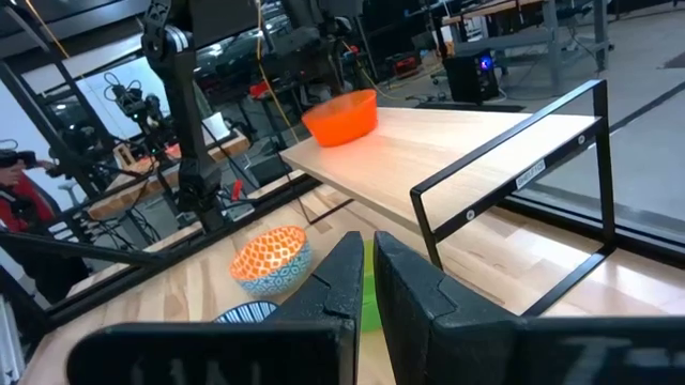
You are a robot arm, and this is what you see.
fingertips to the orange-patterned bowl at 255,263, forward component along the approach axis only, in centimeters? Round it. 36
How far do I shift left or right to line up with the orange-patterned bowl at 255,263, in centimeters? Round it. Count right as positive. -14
